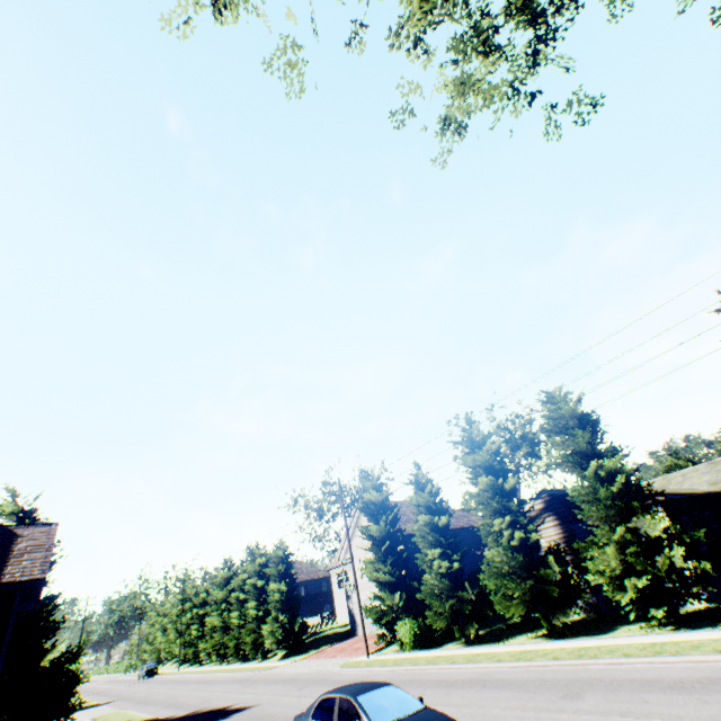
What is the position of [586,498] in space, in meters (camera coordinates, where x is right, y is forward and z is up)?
(10.53, 16.81, -6.44)

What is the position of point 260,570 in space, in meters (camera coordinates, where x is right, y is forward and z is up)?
(-11.87, 42.94, -25.02)

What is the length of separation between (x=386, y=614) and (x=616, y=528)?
1660 cm

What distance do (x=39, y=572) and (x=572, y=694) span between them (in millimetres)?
15693

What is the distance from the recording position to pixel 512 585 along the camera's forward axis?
1781cm

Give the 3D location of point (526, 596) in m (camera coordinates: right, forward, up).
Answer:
(8.12, 17.62, -11.54)

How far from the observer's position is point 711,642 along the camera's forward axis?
37.3 feet

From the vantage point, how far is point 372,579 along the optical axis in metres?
26.3

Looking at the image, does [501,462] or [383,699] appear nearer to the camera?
[383,699]

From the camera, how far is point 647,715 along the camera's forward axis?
810cm

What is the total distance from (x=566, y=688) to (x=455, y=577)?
41.1ft

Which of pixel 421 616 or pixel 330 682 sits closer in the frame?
pixel 330 682

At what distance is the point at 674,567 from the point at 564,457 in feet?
18.0

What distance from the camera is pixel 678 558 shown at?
48.0 feet

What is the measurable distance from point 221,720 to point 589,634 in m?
17.7

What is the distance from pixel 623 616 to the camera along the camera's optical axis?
59.4ft

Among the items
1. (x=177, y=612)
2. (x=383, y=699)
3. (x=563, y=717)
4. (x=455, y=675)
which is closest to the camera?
(x=383, y=699)

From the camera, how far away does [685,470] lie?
28.7 m

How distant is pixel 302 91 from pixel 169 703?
1477 inches

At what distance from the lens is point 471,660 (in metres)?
16.5

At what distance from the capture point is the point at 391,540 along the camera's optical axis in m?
27.5

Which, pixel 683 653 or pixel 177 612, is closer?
pixel 683 653

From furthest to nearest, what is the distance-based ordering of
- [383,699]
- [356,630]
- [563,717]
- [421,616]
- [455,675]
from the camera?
[356,630] > [421,616] > [455,675] > [563,717] > [383,699]
